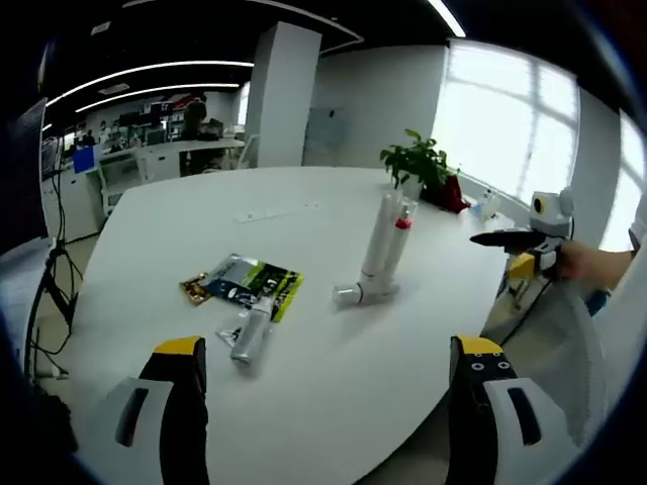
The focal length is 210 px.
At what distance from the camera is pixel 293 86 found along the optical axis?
7.735ft

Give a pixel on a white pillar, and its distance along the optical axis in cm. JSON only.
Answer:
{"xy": [283, 96], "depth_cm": 236.5}

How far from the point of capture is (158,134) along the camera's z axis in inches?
94.77

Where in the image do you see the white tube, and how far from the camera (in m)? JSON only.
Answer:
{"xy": [379, 237], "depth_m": 0.340}

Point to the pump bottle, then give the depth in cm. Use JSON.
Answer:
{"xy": [401, 240], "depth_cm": 37.9}

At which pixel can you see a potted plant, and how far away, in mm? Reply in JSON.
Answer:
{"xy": [420, 167], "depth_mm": 916}

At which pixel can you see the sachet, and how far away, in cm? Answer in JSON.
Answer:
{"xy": [248, 283], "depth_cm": 34.8}

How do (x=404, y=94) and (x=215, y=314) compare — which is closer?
(x=215, y=314)

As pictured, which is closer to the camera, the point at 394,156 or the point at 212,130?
the point at 394,156

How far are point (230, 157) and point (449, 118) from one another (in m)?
2.893

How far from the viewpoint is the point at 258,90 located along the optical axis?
228.8cm

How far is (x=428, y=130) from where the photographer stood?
216.5cm

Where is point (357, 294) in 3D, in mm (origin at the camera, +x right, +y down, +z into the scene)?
(49, 88, 348)

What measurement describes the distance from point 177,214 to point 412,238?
71.9cm

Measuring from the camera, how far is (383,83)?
2354 mm

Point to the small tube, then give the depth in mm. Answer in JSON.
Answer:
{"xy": [253, 333], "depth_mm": 235}

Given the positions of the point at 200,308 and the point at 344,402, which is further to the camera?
the point at 200,308

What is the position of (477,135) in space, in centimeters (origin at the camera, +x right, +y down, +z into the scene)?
(168.3, -119.3, 174.7)

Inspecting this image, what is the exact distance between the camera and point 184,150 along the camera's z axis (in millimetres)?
1723

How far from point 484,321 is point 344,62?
399.0 centimetres

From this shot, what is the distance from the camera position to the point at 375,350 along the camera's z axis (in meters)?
0.278

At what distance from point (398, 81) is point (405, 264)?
2.917 metres

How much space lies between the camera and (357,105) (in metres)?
2.791
